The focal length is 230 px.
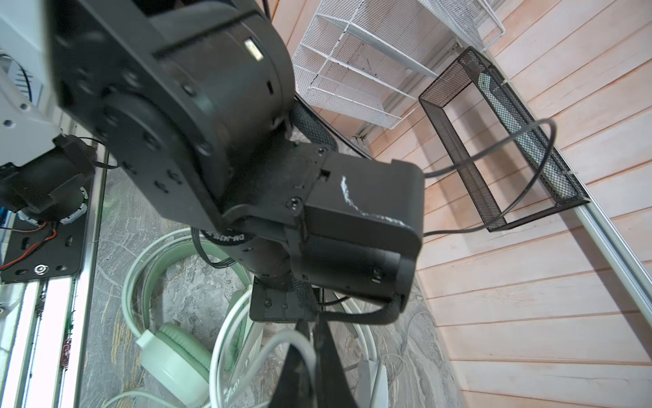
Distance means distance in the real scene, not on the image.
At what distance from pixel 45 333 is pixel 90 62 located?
38.7cm

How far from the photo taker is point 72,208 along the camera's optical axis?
31.9 cm

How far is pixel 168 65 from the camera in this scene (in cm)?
7.2

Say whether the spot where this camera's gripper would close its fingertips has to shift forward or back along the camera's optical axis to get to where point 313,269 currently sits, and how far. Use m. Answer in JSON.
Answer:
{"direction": "forward", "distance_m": 0.024}

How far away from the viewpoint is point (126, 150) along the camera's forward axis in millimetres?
85

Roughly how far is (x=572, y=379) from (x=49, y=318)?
34.45 inches

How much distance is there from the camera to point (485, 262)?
563 millimetres

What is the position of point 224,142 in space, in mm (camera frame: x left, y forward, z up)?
(32, 85, 20)

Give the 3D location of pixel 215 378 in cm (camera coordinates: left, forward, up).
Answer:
(8.8, 21.4, -15.7)

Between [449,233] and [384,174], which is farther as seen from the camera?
[449,233]

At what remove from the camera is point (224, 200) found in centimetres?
10.5

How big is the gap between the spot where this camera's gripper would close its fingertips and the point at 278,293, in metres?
0.120

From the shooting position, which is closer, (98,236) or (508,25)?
(98,236)

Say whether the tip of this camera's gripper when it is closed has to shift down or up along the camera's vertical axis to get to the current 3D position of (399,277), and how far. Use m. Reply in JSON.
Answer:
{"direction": "up", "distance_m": 0.017}

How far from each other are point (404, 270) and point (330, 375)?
5.5 centimetres

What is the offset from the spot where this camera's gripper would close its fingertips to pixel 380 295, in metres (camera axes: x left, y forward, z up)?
(-0.036, 0.017, 0.006)

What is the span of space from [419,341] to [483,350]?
0.505ft

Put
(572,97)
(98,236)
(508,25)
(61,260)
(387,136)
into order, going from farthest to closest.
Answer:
(387,136), (508,25), (572,97), (98,236), (61,260)

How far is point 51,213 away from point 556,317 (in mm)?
883

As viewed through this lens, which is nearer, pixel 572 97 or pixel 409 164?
pixel 409 164

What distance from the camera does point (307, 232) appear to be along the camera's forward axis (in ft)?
0.369

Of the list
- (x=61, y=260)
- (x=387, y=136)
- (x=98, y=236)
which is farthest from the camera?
(x=387, y=136)

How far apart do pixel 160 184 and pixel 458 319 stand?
2.459 ft

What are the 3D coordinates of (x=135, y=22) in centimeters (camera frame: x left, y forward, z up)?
(5.2, 6.8, 5.0)

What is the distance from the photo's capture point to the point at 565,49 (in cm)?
46.0

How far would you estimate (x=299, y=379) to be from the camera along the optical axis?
6.3cm

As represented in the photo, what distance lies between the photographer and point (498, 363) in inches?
21.06
